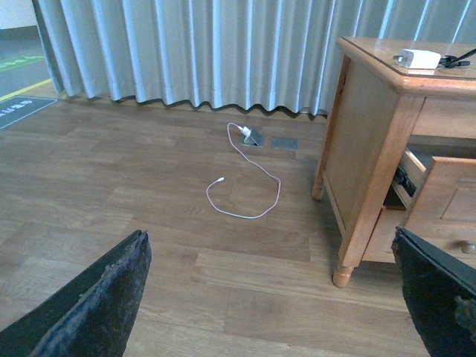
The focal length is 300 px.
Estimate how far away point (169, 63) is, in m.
1.61
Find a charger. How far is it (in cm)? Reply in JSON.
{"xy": [416, 58], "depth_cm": 44.6}
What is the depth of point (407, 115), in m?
0.46
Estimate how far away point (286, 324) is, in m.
0.65
